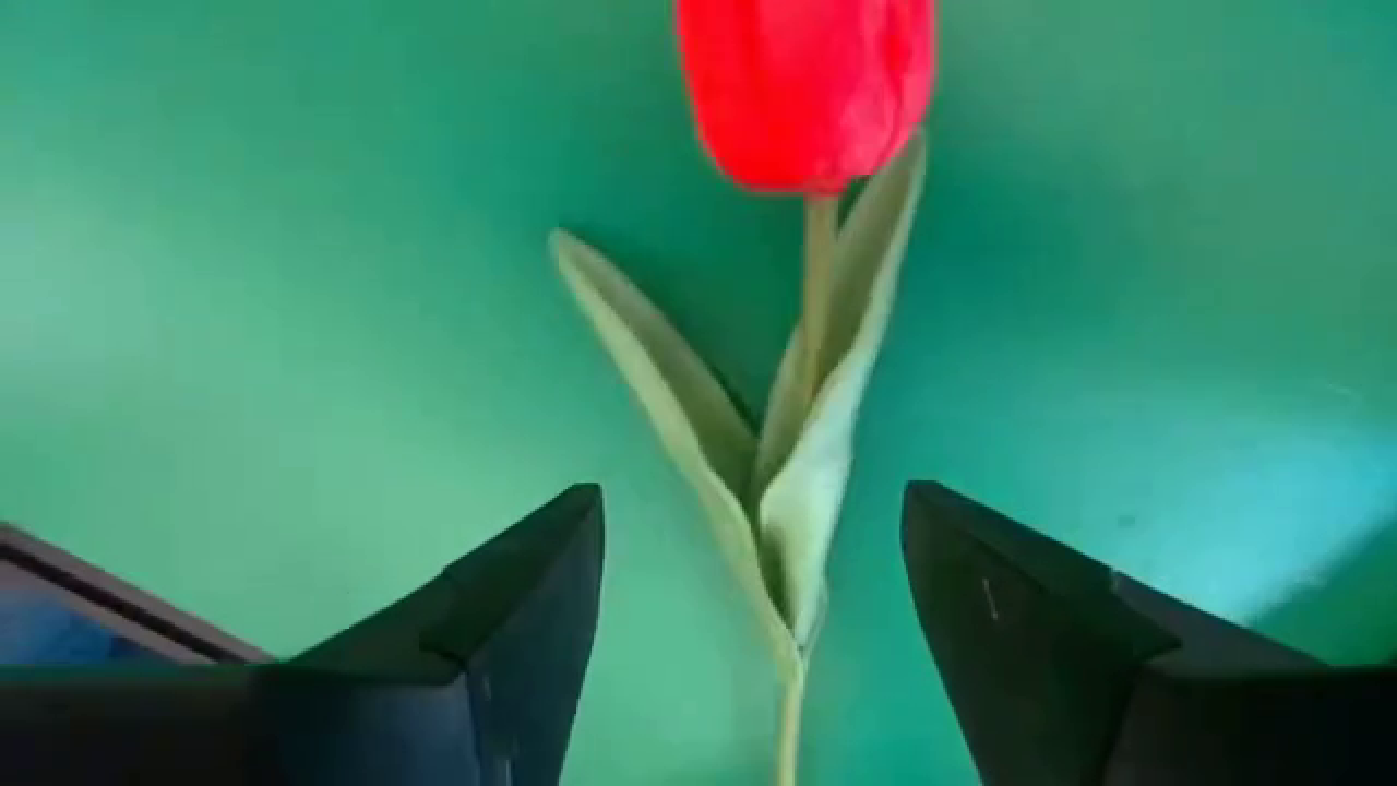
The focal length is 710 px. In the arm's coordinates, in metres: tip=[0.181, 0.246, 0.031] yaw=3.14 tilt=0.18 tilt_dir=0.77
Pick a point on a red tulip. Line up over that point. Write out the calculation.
Red tulip: at (806, 88)
Spot straight below the gripper: (768, 455)
Error right in the picture ≈ 0.003 m
Error up in the picture ≈ 0.060 m
Picture right, in the arm's axes = (cos(yaw), sin(yaw)) = (cos(3.14), sin(3.14)) = (-1.000, 0.002)
Picture up, in the arm's axes = (-sin(yaw), cos(yaw)) = (-0.002, -1.000)
Move = error right × picture right + error up × picture up = 0.003 × (-1.000, 0.002) + 0.060 × (-0.002, -1.000) = (-0.003, -0.060) m
Goal = tip + move = (0.181, 0.246) + (-0.003, -0.060) = (0.178, 0.186) m
Distance to move = √((-0.003)² + (-0.060)²) = 0.060 m
Lined up already (within 0.02 m)? 0.060 ≥ 0.02, so no
